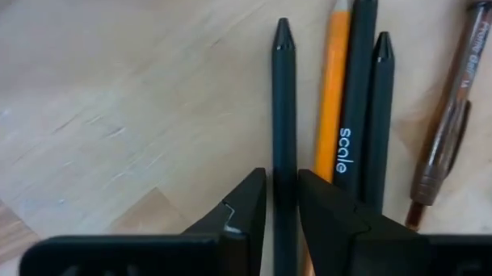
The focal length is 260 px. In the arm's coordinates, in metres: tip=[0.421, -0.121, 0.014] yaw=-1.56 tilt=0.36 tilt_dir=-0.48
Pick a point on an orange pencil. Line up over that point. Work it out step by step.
Orange pencil: at (330, 99)
Spot straight below the gripper: (282, 180)
Gap right in the picture ~ 0.018 m
Gap up in the picture ~ 0.034 m
Picture right, in the arm's axes = (cos(yaw), sin(yaw)) = (cos(-1.56), sin(-1.56)) = (0.011, -1.000)
Picture up, in the arm's axes = (-sin(yaw), cos(yaw)) = (1.000, 0.011)
Move = gap right * picture right + gap up * picture up = 0.018 * (0.011, -1.000) + 0.034 * (1.000, 0.011) = (0.034, -0.018) m
Goal = tip + move = (0.421, -0.121) + (0.034, -0.018) = (0.455, -0.139) m
Length of the move = sqrt(0.034**2 + (-0.018)**2) = 0.038 m
Lined up to begin with (within 0.02 m)? 0.038 >= 0.02, so no
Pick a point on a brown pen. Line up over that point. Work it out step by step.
Brown pen: at (454, 107)
Spot straight below the gripper: (282, 180)
Gap right in the picture ~ 0.073 m
Gap up in the picture ~ 0.030 m
Picture right, in the arm's axes = (cos(yaw), sin(yaw)) = (cos(-1.56), sin(-1.56)) = (0.011, -1.000)
Picture up, in the arm's axes = (-sin(yaw), cos(yaw)) = (1.000, 0.011)
Move = gap right * picture right + gap up * picture up = 0.073 * (0.011, -1.000) + 0.030 * (1.000, 0.011) = (0.031, -0.073) m
Goal = tip + move = (0.421, -0.121) + (0.031, -0.073) = (0.452, -0.194) m
Length of the move = sqrt(0.031**2 + (-0.073)**2) = 0.079 m
Lined up to begin with (within 0.02 m)? 0.079 >= 0.02, so no
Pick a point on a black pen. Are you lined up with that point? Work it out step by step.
Black pen: at (282, 131)
Spot straight below the gripper: (282, 180)
Gap right in the picture ~ -0.002 m
Gap up in the picture ~ 0.021 m
Picture right, in the arm's axes = (cos(yaw), sin(yaw)) = (cos(-1.56), sin(-1.56)) = (0.011, -1.000)
Picture up, in the arm's axes = (-sin(yaw), cos(yaw)) = (1.000, 0.011)
Move = gap right * picture right + gap up * picture up = -0.002 * (0.011, -1.000) + 0.021 * (1.000, 0.011) = (0.021, 0.002) m
Goal = tip + move = (0.421, -0.121) + (0.021, 0.002) = (0.442, -0.119) m
Length of the move = sqrt(0.021**2 + 0.002**2) = 0.021 m
Lined up (within 0.02 m)? 0.021 >= 0.02, so no
